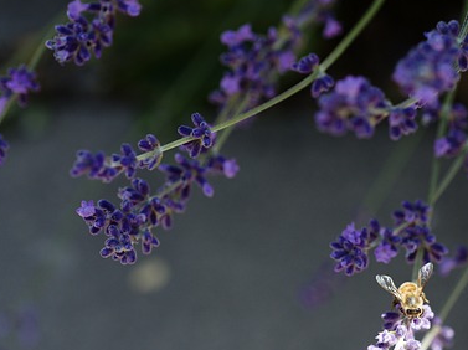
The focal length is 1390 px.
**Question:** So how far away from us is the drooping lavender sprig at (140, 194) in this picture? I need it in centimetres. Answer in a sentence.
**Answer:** The drooping lavender sprig at (140, 194) appears at a camera distance of 28.5 centimetres.

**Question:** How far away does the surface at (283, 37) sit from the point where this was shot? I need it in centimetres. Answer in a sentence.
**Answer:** The camera is separated from the surface at (283, 37) by 34.2 centimetres.

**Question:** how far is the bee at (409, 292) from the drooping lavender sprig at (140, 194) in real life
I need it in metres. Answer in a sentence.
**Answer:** The direct distance between the drooping lavender sprig at (140, 194) and the bee at (409, 292) works out to 0.058 metres.

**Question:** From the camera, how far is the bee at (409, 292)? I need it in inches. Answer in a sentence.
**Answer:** Relative to the camera, the bee at (409, 292) sits at a depth of 11.0 inches.

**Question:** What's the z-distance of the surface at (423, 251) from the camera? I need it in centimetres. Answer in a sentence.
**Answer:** The camera is separated from the surface at (423, 251) by 29.5 centimetres.

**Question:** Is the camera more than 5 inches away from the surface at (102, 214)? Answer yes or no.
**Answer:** Yes.

